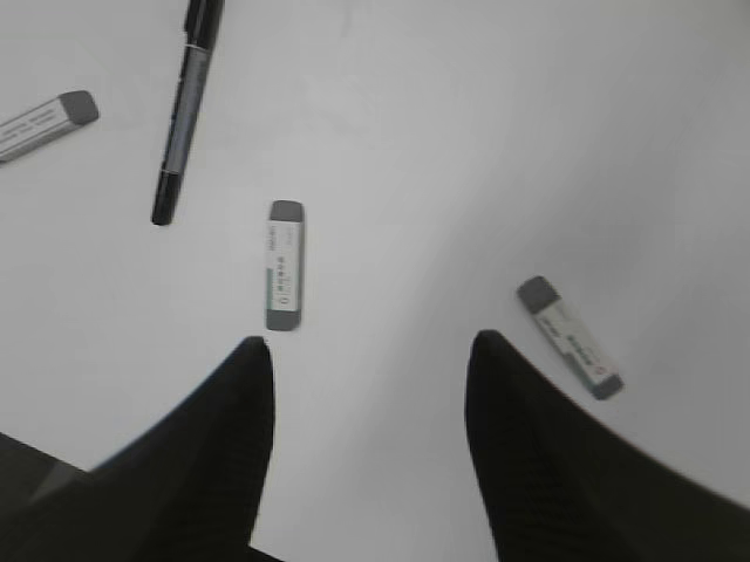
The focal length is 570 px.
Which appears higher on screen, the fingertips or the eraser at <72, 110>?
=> the eraser at <72, 110>
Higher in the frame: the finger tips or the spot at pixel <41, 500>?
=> the finger tips
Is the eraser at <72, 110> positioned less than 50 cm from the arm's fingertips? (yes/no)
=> yes
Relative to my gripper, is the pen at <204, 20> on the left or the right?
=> left
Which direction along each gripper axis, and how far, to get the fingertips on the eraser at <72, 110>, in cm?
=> left by 14 cm / up by 2 cm / forward by 19 cm
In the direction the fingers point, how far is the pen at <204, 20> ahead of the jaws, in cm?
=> about 20 cm
